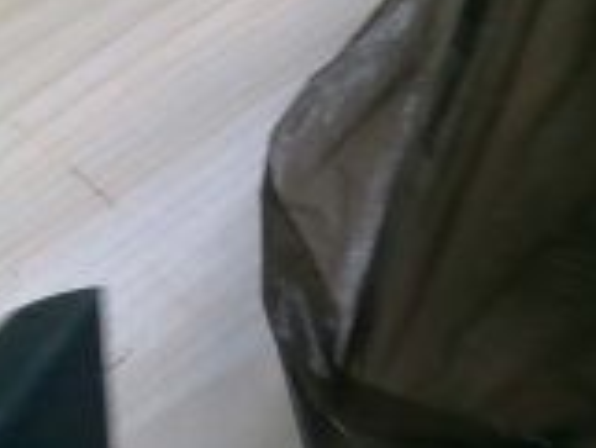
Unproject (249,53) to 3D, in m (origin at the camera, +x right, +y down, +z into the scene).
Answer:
(-0.016, -0.056, 0.272)

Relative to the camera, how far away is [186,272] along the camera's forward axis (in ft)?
0.724

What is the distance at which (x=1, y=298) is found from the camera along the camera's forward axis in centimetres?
21.1

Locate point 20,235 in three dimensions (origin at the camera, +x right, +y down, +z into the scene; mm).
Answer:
(-77, 3, 224)

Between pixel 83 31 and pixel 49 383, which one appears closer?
pixel 49 383

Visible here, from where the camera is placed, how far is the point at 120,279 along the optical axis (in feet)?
0.714

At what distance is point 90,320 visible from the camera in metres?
0.096

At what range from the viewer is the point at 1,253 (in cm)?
21.9

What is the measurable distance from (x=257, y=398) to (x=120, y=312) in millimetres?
44

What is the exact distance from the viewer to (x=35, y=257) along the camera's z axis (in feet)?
0.721

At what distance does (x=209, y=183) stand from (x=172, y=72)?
4.7 cm

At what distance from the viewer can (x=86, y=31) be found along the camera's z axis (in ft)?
0.892

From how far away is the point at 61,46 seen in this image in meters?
0.267

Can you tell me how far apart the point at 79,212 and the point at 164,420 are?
68mm

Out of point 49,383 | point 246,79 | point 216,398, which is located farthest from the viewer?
point 246,79

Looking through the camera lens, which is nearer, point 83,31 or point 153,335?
point 153,335

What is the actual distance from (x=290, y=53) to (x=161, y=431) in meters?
0.137

